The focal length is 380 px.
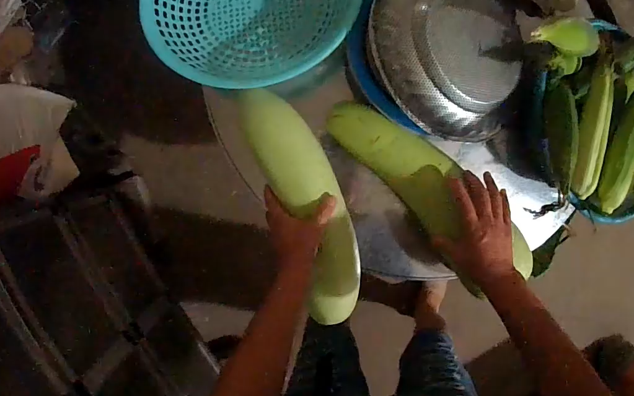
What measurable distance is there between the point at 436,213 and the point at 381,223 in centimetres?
12.1

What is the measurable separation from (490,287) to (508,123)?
0.297m

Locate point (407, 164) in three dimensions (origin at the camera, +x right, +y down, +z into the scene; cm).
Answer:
(12.8, -5.0, 53.8)

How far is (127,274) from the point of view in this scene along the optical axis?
0.922 metres

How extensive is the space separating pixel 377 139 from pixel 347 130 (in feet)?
0.144

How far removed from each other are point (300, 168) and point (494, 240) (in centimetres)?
28.1

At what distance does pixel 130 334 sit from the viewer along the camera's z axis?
78.7 cm

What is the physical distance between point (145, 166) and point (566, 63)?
49.17 inches

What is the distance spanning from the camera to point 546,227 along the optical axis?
638 mm

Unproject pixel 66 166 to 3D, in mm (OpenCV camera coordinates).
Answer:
(-590, -94, 766)

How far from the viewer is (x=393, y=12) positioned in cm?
45.7

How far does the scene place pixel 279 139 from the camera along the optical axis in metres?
0.523

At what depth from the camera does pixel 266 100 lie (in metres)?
0.522

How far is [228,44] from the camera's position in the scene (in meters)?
0.594

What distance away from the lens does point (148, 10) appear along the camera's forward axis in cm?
50.1

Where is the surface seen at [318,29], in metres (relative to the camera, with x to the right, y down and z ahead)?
(0.002, -0.274, 0.579)

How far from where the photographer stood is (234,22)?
0.589 metres
